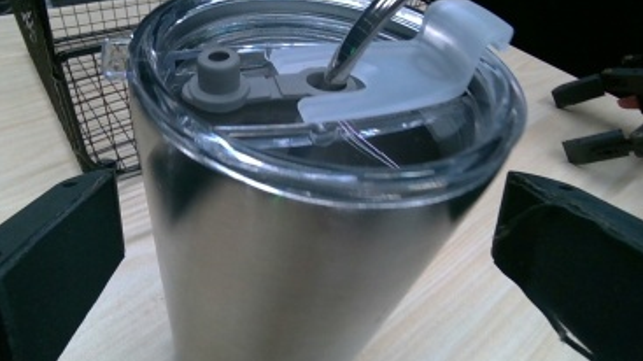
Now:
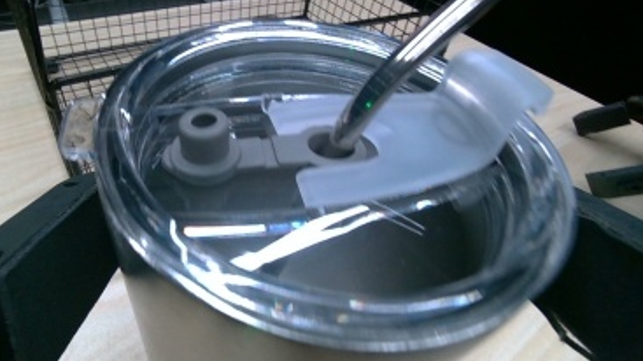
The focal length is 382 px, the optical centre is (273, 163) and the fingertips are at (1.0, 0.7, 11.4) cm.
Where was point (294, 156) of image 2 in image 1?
[295, 89]
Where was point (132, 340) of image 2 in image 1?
[141, 299]
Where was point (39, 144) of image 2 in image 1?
[40, 123]
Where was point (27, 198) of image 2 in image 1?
[32, 176]
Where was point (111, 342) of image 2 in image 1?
[121, 300]
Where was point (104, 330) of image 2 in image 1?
[116, 290]
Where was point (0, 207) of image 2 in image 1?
[8, 181]
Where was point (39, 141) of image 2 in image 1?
[40, 120]
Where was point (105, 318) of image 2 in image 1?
[116, 279]
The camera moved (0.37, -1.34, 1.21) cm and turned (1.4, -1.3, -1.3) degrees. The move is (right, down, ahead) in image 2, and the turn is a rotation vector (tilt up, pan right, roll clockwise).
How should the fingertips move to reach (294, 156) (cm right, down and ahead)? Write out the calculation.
In image 1: (295, 89)
Lens distortion: small
Corrected for the turn = (295, 89) rotated by (-1.4, 1.3, 1.3) degrees = (305, 99)
Shift in y = 99 - 156 = -57 px
Pixels from centre = 99 - 163 = -64 px
Depth = (focal length * move down - pixels from centre * move ahead) / shift = (382 * (-1.34) - (-64) * 1.21) / (-57) = (-511.88 - (-77.44)) / (-57) = -434.44 / (-57) = 7.6 cm
Right of the camera = (x - centre x) * depth / focal length = (294 - 273) * 7.6 / 382 = 0.4 cm
Down from the camera = (y - centre y) * depth / focal length = (156 - 163) * 7.6 / 382 = -0.1 cm
From the fingertips = (right, down, depth) - fingertips = (0.4, -0.1, 7.6) - (1.0, 0.7, 11.4) = (-0.6, -0.8, -3.8) cm
Between the fingers? no
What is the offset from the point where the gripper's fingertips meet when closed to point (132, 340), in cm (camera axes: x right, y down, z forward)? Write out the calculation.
In image 1: (141, 299)
Lens distortion: small
Corrected for the turn = (141, 299) rotated by (-1.4, 1.3, 1.3) degrees = (146, 306)
Shift in y = 306 - 340 = -34 px
Pixels from centre = 306 - 163 = 143 px
Depth = (focal length * move down - pixels from centre * move ahead) / shift = (382 * (-1.34) - 143 * 1.21) / (-34) = (-511.88 - 173.03) / (-34) = -684.91 / (-34) = 20.1 cm
Right of the camera = (x - centre x) * depth / focal length = (132 - 273) * 20.1 / 382 = -7.4 cm
Down from the camera = (y - centre y) * depth / focal length = (340 - 163) * 20.1 / 382 = 9.3 cm
From the fingertips = (right, down, depth) - fingertips = (-7.4, 9.3, 20.1) - (1.0, 0.7, 11.4) = (-8.4, 8.6, 8.7) cm
Between the fingers? no
